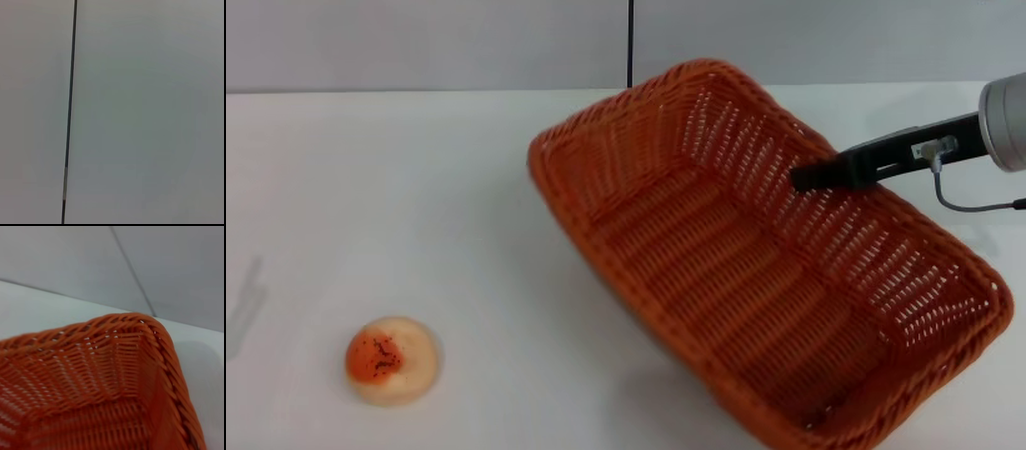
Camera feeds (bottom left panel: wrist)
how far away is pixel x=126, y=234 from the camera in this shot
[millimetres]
258 millimetres
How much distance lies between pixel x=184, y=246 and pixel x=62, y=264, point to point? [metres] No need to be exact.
0.19 metres
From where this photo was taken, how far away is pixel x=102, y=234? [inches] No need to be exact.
11 inches
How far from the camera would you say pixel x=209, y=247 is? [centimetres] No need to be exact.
22 centimetres
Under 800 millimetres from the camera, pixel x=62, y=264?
yes
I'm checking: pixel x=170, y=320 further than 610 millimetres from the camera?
no
